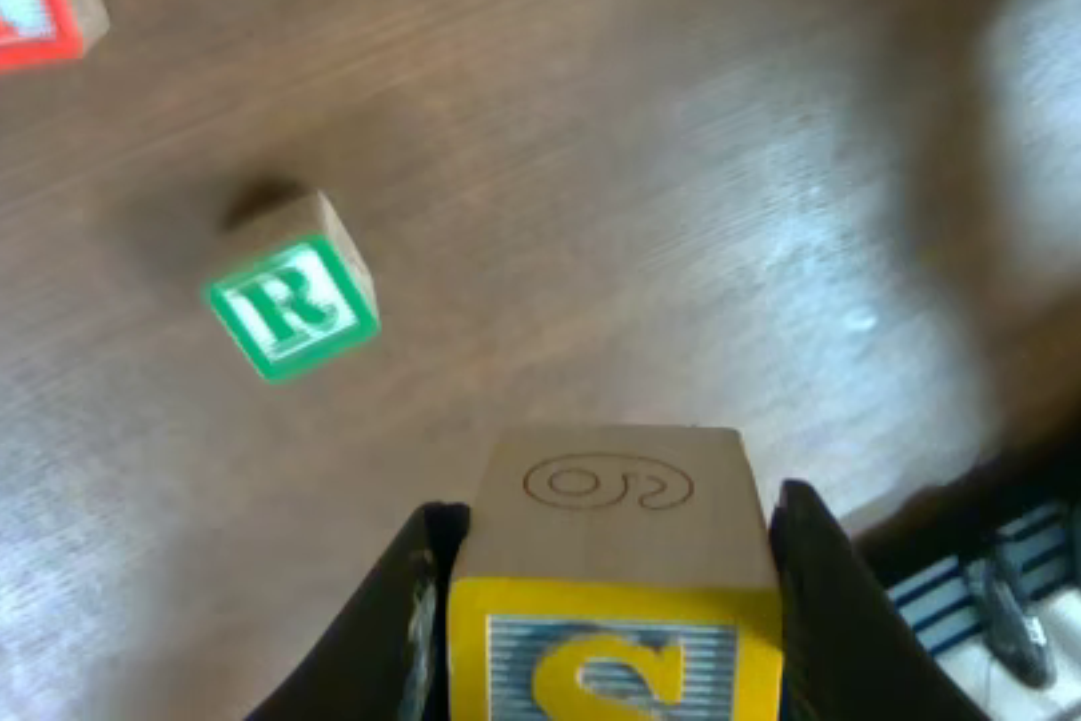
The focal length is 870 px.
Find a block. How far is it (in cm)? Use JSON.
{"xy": [615, 612], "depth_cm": 7.7}
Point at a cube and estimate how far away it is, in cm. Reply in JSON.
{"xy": [294, 289], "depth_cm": 19.7}
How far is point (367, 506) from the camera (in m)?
0.26
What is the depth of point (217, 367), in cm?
23.2
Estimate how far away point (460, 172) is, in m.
0.23
